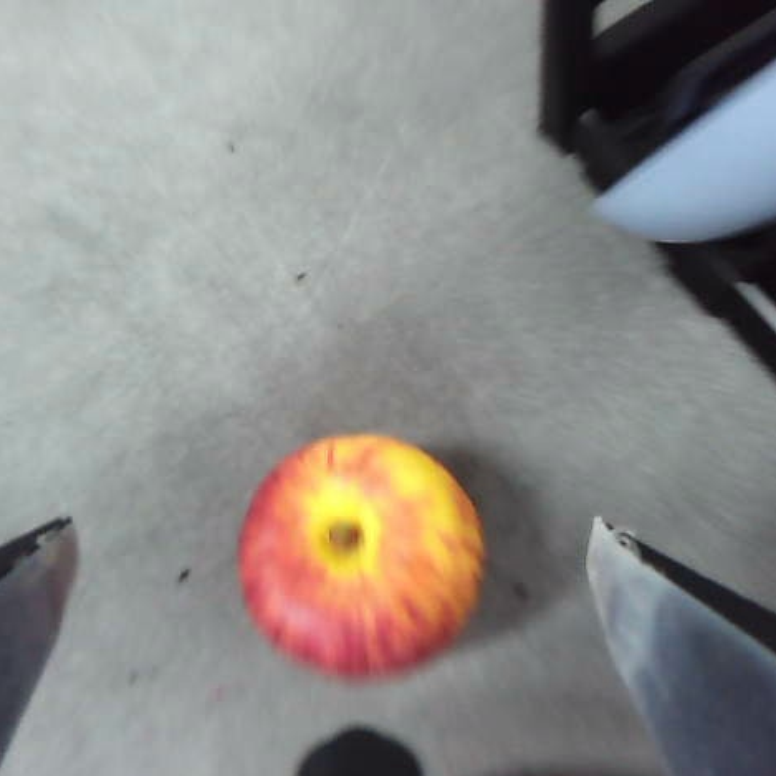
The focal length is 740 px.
Operator: Jaw opening for the apple at (361, 550)? (in centimeters) Format: JSON
Robot: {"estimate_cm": 6.8}
Operator: The apple at (361, 550) is how far from the camera? (in centimeters) Format: JSON
Robot: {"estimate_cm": 20.1}
